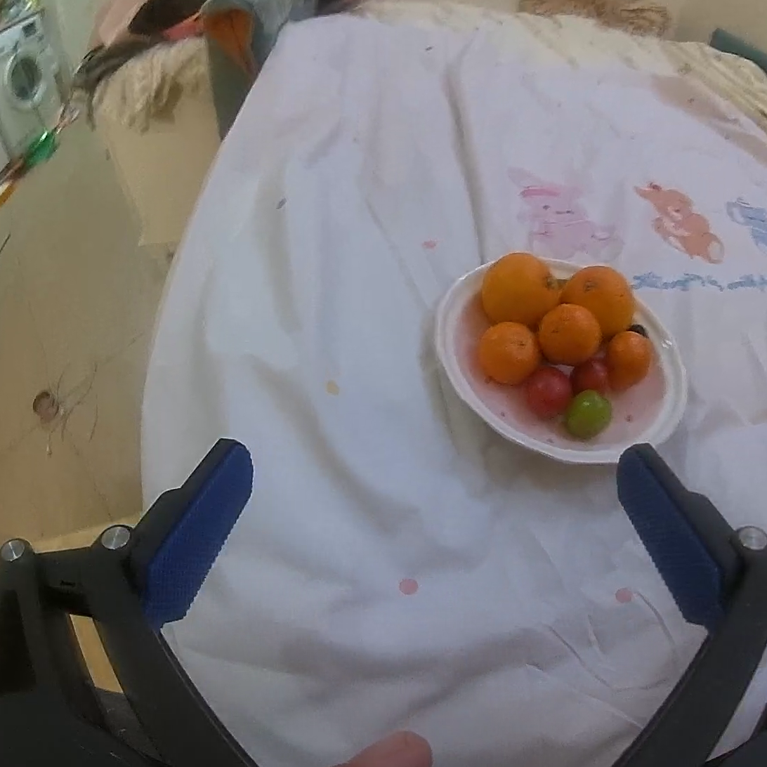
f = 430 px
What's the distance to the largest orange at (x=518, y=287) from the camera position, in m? About 0.31 m from the camera.
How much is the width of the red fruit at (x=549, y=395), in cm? I'd put it at 3 cm.
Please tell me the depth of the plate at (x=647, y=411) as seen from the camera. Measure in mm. I'd say 289 mm.
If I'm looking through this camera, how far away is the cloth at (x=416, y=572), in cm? Depth: 21 cm.
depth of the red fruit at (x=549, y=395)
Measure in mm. 275 mm, roughly.
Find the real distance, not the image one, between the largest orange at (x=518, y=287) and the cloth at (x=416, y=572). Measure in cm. I get 20 cm.
